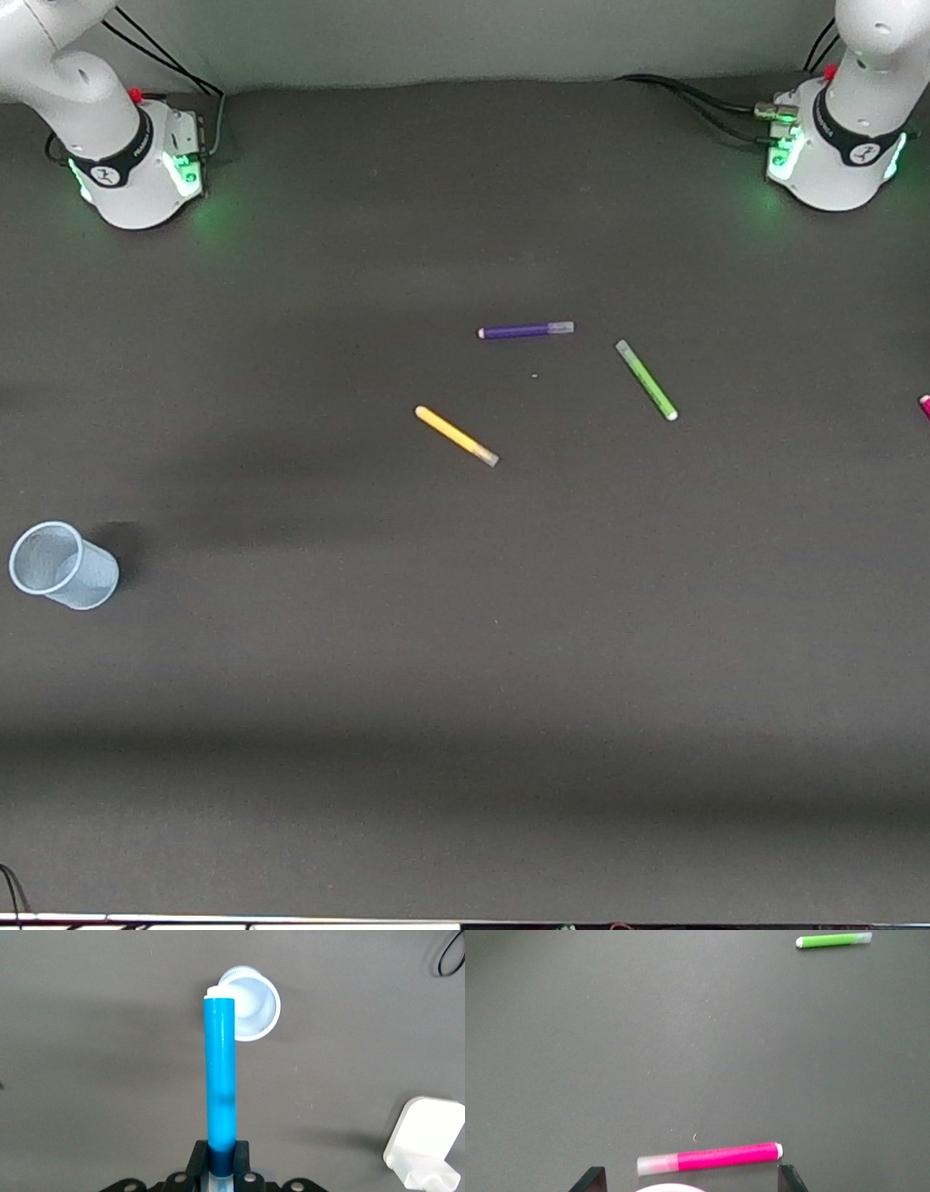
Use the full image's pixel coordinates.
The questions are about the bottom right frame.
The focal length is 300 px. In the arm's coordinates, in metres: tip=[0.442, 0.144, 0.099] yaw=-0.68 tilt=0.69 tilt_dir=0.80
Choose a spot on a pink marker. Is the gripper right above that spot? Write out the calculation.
Pink marker: at (709, 1158)
Where the gripper would land: (693, 1188)
Error right in the picture ~ 0.015 m
Error up in the picture ~ 0.047 m
Picture right, in the arm's axes = (cos(yaw), sin(yaw)) = (cos(-0.68), sin(-0.68)) = (0.778, -0.629)
Picture up, in the arm's axes = (-sin(yaw), cos(yaw)) = (0.629, 0.778)
Move = error right * picture right + error up * picture up = 0.015 * (0.778, -0.629) + 0.047 * (0.629, 0.778) = (0.041, 0.027) m
Target = tip + move = (0.442, 0.144) + (0.041, 0.027) = (0.483, 0.171) m
Length of the move = sqrt(0.041**2 + 0.027**2) = 0.049 m
Lined up (within 0.02 m)? 0.049 >= 0.02, so no
